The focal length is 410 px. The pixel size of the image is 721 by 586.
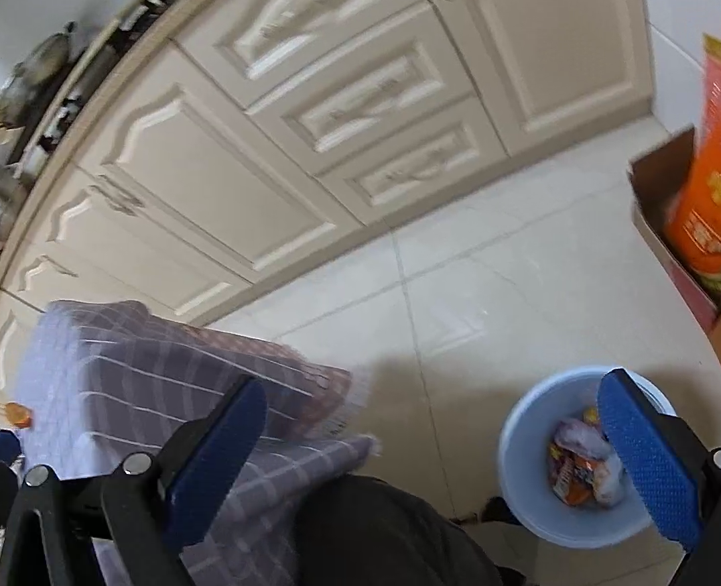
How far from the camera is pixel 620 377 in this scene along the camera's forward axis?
9.3 cm

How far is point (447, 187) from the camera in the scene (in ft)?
3.18

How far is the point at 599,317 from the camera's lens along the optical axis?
0.73m

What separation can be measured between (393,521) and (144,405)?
0.24 meters

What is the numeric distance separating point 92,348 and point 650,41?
3.440 feet

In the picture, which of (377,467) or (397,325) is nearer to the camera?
(377,467)

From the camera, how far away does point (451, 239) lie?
3.275 feet

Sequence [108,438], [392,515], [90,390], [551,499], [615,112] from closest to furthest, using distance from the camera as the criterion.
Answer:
[108,438], [90,390], [392,515], [551,499], [615,112]

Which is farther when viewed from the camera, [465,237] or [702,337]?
[465,237]

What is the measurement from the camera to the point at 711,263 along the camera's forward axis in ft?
1.69

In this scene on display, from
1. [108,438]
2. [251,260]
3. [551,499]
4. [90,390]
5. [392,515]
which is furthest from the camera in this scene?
[251,260]

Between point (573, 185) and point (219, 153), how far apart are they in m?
0.81

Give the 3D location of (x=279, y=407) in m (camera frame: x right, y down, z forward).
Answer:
(-0.089, 0.120, 0.423)

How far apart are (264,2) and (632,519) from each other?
0.95m

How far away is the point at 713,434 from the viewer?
0.51 m

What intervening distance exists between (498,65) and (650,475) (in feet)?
2.61

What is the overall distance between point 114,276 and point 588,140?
139.4 centimetres

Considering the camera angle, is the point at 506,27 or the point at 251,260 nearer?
the point at 506,27

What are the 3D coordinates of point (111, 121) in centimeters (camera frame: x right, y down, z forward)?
(-53.0, -33.0, 68.7)

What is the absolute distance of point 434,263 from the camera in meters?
1.00

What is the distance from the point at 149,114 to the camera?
0.69m

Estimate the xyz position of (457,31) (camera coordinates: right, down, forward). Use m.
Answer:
(0.157, -0.463, 0.613)

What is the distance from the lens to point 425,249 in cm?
103.1
